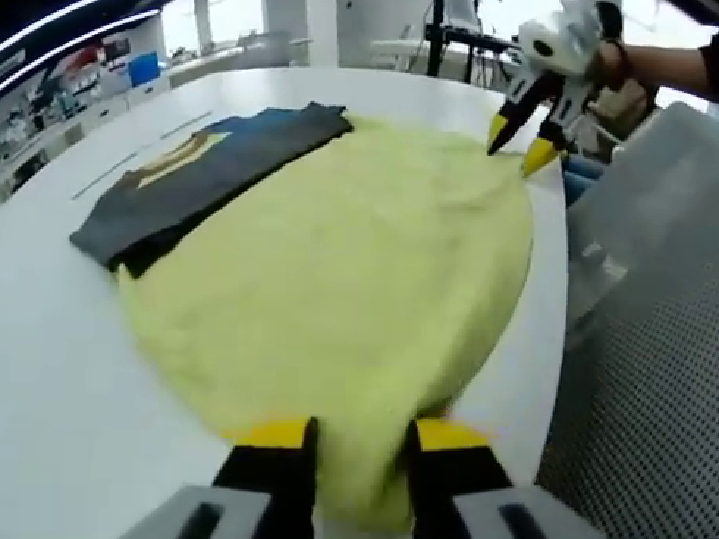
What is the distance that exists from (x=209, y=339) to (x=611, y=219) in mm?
300

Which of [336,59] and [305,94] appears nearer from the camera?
[305,94]

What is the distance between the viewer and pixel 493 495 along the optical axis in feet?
0.188

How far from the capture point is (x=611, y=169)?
0.681ft

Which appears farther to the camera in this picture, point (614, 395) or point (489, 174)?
point (489, 174)

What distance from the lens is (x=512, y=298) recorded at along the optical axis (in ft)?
0.544

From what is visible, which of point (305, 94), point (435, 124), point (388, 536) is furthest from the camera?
point (305, 94)

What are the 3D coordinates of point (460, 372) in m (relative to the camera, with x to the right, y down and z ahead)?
(0.047, 0.047, 0.133)

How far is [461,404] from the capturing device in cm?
12.4

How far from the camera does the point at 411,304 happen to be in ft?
0.535

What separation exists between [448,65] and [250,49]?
1.746 metres

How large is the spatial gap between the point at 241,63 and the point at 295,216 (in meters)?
2.887

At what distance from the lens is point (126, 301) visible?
0.164 metres

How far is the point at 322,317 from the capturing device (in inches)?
6.20

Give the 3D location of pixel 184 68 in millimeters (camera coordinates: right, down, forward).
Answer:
(-1529, -1812, 1993)

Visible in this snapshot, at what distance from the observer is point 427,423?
104mm

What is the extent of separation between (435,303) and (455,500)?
0.113 m
